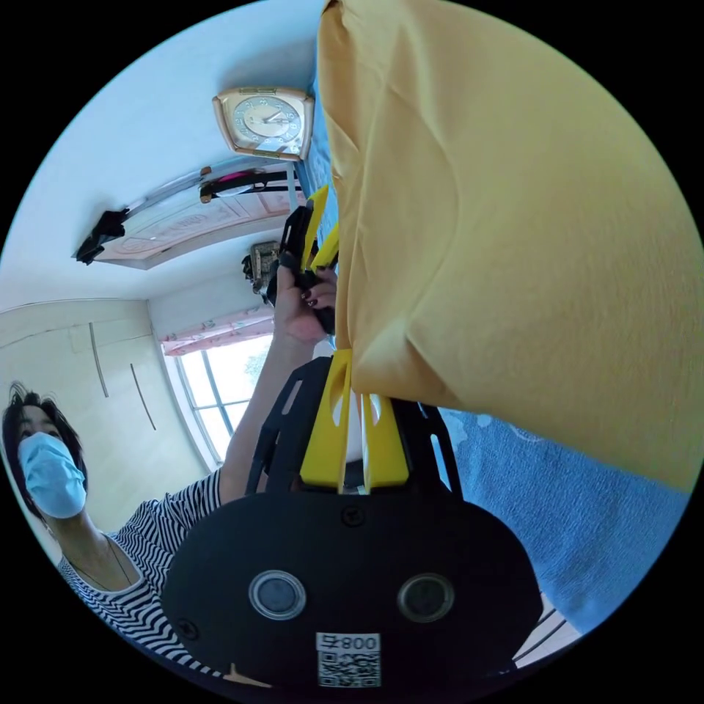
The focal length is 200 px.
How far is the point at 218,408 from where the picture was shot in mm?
3967

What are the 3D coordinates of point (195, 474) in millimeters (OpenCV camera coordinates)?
(-3658, 2624, 3377)

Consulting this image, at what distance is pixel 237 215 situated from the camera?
1722 mm

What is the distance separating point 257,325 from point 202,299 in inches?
48.27

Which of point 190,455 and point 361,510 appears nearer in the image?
point 361,510

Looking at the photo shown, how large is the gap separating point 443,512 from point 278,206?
267.1 centimetres

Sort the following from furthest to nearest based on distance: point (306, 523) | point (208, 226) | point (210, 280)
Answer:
point (210, 280)
point (208, 226)
point (306, 523)

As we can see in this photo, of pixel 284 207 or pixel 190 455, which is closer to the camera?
pixel 284 207

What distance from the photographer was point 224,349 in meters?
3.722

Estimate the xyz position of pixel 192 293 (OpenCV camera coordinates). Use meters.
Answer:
(-3.134, -1.253, 3.088)

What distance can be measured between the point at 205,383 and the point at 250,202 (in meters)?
3.818

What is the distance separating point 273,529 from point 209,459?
5.829 m

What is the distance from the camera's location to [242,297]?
11.174 ft

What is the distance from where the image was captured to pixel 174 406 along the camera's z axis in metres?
3.378

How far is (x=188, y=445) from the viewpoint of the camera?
3494mm

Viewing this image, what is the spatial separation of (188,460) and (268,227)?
15.979ft

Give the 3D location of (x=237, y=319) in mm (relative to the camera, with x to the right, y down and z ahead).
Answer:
(-2200, -741, 3433)

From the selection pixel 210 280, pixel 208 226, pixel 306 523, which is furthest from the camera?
pixel 210 280

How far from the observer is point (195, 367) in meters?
3.662

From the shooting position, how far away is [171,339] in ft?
10.306

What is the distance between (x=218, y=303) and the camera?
329.5 cm

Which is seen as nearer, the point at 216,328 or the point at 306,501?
the point at 306,501

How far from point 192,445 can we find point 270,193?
16.808ft
